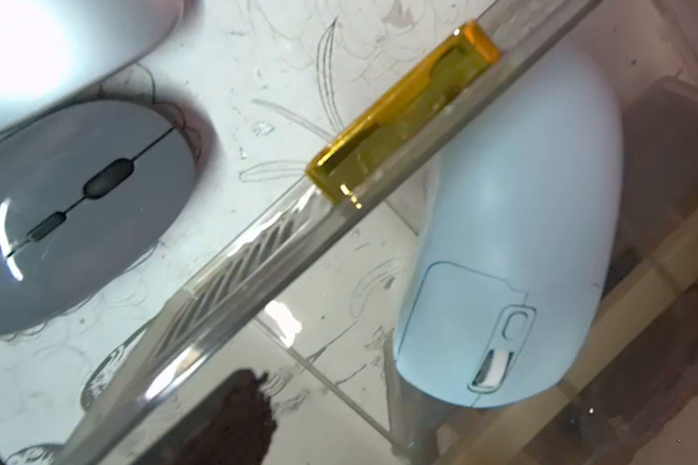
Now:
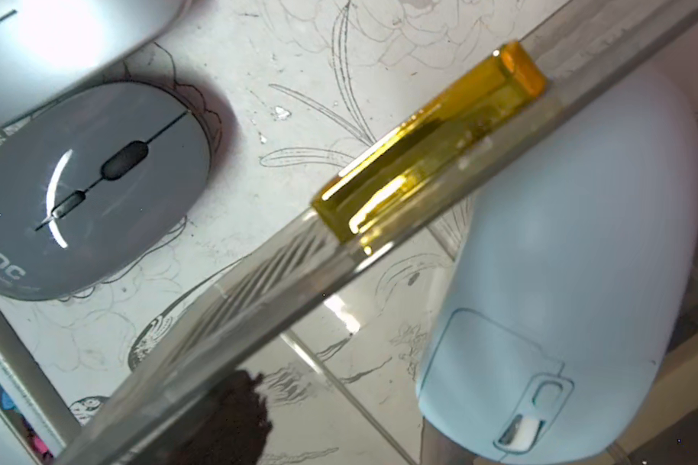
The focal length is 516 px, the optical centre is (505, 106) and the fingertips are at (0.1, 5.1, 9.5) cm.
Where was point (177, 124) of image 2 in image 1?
[164, 139]
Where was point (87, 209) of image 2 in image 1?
[65, 231]
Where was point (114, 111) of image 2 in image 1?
[96, 129]
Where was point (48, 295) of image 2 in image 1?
out of view
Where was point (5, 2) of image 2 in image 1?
out of view
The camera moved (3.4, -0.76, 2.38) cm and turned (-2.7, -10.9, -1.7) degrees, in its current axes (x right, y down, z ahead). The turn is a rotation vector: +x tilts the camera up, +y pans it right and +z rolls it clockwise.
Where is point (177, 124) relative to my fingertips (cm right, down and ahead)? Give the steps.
Same point in image 1: (164, 139)
Lens distortion: small
With the camera's turn undone = (164, 139) rotated by (2.7, 10.9, 1.7) degrees = (291, 105)
Disparity in x = 291 - 177 = 114 px
Pixels from centre = 291 - 505 = -214 px
Depth = (focal length * move right - pixels from centre * move ahead) / disparity = (516 * 3.4 - (-214) * 2.38) / 114 = (1754.4 - (-509.32)) / 114 = 2263.72 / 114 = 19.9 cm
Right of the camera = (x - centre x) * depth / focal length = (177 - 505) * 19.9 / 516 = -12.6 cm
Down from the camera = (y - centre y) * depth / focal length = (124 - 106) * 19.9 / 516 = 0.7 cm
Offset = (right, down, depth) - fingertips = (-12.6, 0.7, 19.9) - (0.1, 5.1, 9.5) = (-12.7, -4.4, 10.4) cm
If I closed now, would that point be between the fingertips? no
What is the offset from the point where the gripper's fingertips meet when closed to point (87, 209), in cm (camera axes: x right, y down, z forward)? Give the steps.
Same point in image 1: (65, 231)
Lens distortion: small
With the camera's turn undone = (65, 231) rotated by (2.7, 10.9, 1.7) degrees = (213, 182)
Disparity in x = 213 - 87 = 126 px
Pixels from centre = 213 - 505 = -292 px
Depth = (focal length * move right - pixels from centre * move ahead) / disparity = (516 * 3.4 - (-292) * 2.38) / 126 = (1754.4 - (-694.96)) / 126 = 2449.36 / 126 = 19.4 cm
Right of the camera ~ -15.7 cm
Down from the camera ~ 3.6 cm
Offset = (right, down, depth) - fingertips = (-15.7, 3.6, 19.4) - (0.1, 5.1, 9.5) = (-15.8, -1.5, 9.9) cm
If I closed now, would that point be between the fingertips? no
